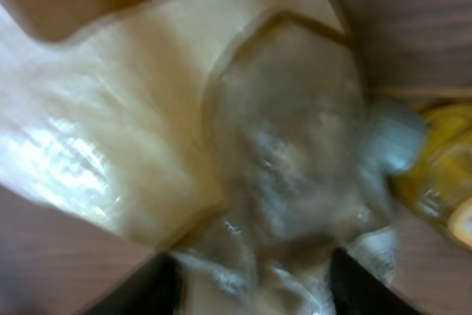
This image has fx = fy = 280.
Do you know how far the fingertips are from the yellow bottle? Use m. Tell me briefly.
Answer:
0.089 meters, roughly.
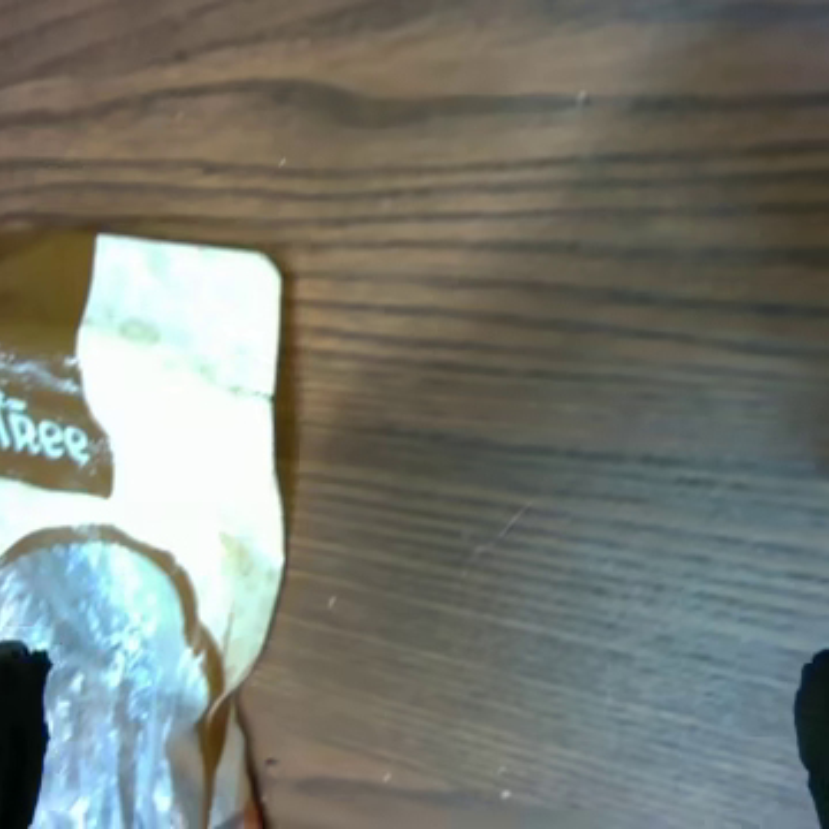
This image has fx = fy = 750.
Do you know how far the fingertips are from the packet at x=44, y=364? Use m. Tell me briefly.
Answer:
0.121 meters, roughly.
